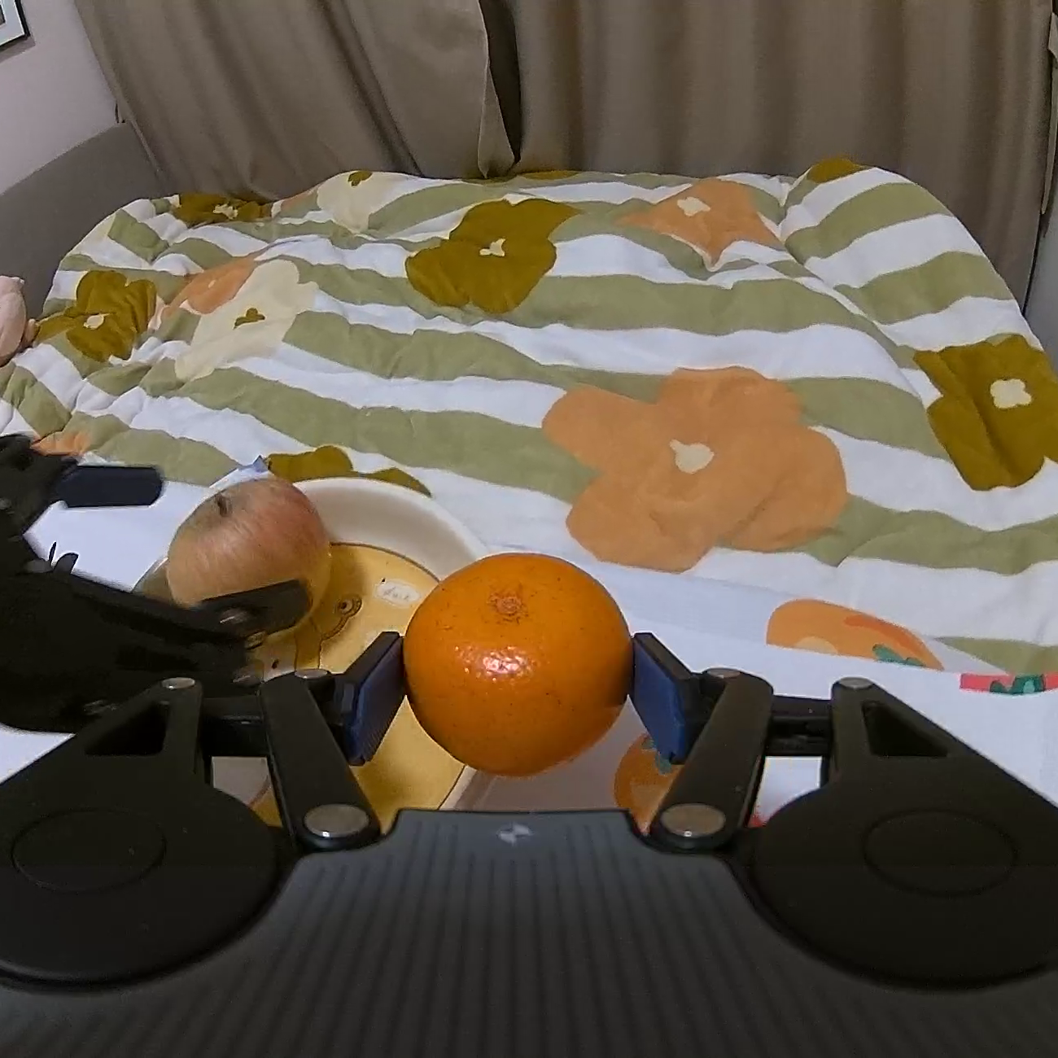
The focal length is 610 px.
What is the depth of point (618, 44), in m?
0.854
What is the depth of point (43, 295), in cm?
102.6
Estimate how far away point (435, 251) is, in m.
0.863
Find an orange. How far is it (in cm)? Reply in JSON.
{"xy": [518, 652], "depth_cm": 11.9}
